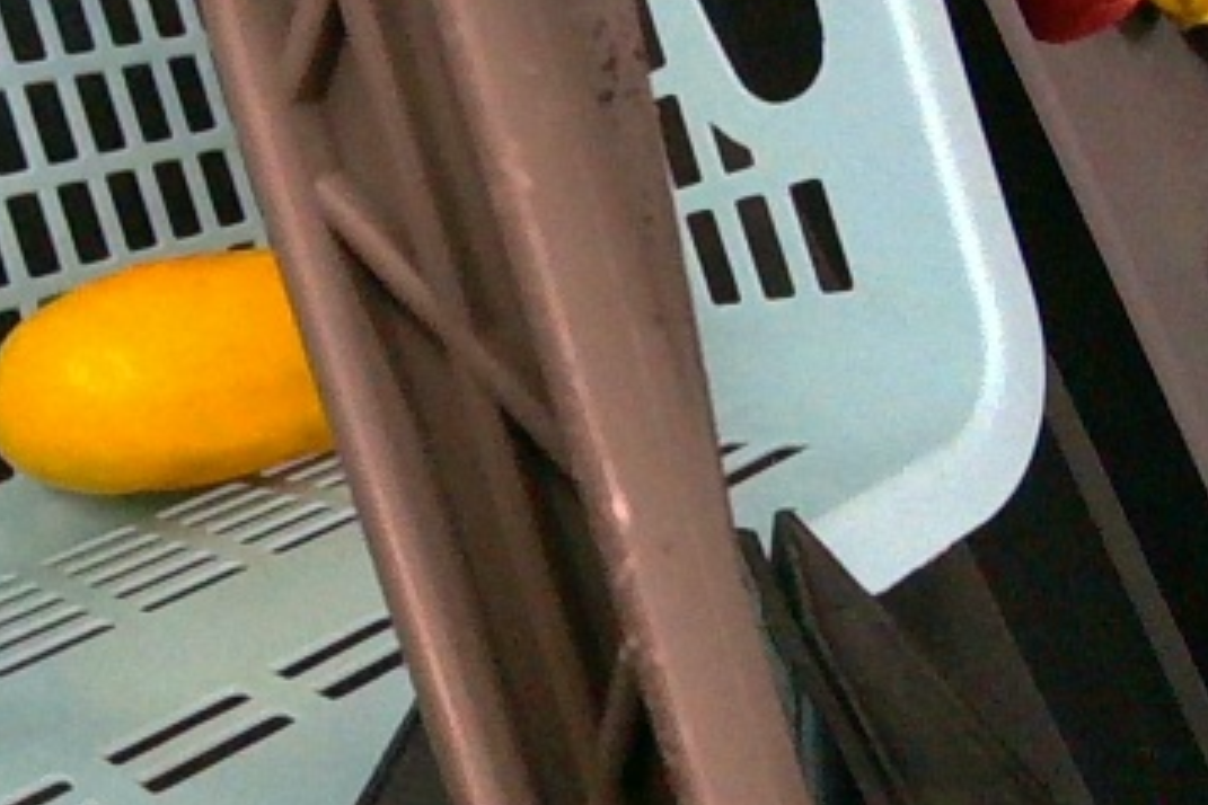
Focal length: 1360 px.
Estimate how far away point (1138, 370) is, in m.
0.68
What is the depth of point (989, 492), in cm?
25.8
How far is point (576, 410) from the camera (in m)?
0.06
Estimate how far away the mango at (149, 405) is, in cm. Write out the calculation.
Actual span ≈ 5.1 cm
Endpoints: (111, 275), (175, 492)
Span in pixels = sqrt((175 - 111)^2 + (492 - 275)^2) = 226 px
Distance = focal length * actual span / span in pixels = 1360 * 5.1 / 226 = 30.7 cm
